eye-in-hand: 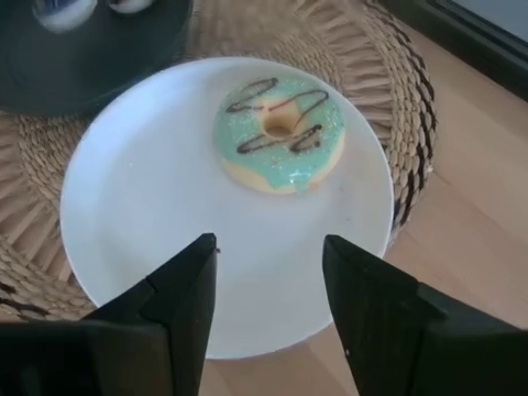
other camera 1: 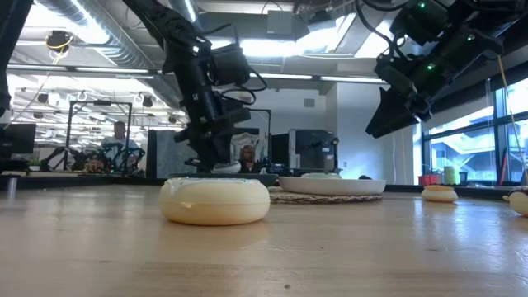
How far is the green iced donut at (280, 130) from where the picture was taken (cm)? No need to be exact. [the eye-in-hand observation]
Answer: around 23 centimetres
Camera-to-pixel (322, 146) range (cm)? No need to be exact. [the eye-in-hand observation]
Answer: around 21 centimetres
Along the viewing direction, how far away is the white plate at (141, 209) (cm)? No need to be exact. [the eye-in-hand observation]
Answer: around 22 centimetres
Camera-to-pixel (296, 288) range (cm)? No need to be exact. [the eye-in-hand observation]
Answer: around 20 centimetres
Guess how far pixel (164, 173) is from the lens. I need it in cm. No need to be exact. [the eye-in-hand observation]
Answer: around 23 centimetres
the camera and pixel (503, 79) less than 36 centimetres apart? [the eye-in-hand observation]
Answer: yes
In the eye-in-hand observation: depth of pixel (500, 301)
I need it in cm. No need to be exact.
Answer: around 21 centimetres
